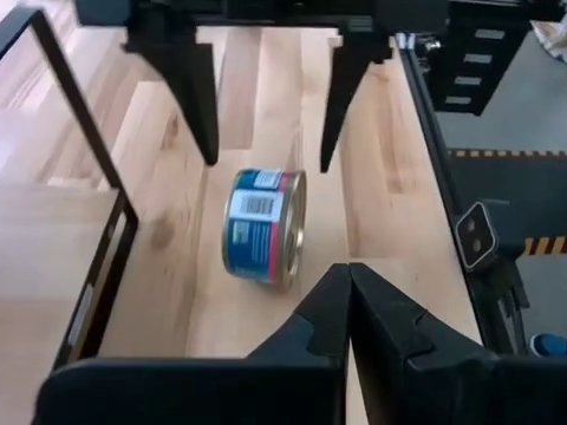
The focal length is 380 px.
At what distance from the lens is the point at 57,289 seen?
24.8 cm

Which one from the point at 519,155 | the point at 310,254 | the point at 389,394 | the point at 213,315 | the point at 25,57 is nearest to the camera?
the point at 389,394

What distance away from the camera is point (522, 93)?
1.824m

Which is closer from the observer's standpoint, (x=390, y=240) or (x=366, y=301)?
(x=366, y=301)

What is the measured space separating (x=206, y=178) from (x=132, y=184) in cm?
6.4

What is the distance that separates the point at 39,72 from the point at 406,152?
0.419 meters

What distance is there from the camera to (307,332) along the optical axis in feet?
0.213

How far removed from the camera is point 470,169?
1486mm

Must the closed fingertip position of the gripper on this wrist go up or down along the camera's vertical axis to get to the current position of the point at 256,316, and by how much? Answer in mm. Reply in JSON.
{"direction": "down", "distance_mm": 58}

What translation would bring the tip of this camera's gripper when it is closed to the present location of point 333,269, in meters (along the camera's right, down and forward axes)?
(-0.006, -0.005, -0.008)

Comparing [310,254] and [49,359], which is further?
[310,254]

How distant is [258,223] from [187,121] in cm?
7.4

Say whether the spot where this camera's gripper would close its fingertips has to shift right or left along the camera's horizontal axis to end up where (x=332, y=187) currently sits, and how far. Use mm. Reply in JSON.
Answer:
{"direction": "right", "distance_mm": 27}

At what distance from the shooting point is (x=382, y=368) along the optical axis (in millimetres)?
70

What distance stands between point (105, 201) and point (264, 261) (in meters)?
0.130

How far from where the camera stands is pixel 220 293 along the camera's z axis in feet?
0.971

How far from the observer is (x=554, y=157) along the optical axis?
154.1cm

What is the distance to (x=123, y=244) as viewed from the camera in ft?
1.046

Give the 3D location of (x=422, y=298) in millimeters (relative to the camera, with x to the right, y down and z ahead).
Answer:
(110, 68, 295)

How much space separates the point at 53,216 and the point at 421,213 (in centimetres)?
29.4

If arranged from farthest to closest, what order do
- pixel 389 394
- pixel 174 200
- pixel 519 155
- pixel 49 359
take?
1. pixel 519 155
2. pixel 174 200
3. pixel 49 359
4. pixel 389 394

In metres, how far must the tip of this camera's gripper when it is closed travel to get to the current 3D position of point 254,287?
0.199

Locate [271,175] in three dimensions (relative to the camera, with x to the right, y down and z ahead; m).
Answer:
(-0.008, -0.025, 0.261)

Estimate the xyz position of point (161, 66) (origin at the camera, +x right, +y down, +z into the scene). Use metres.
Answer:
(-0.063, -0.076, 0.206)

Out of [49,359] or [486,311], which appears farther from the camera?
[486,311]

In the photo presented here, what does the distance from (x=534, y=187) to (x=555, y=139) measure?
0.382 m

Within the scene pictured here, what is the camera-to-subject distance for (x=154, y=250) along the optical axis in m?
0.317
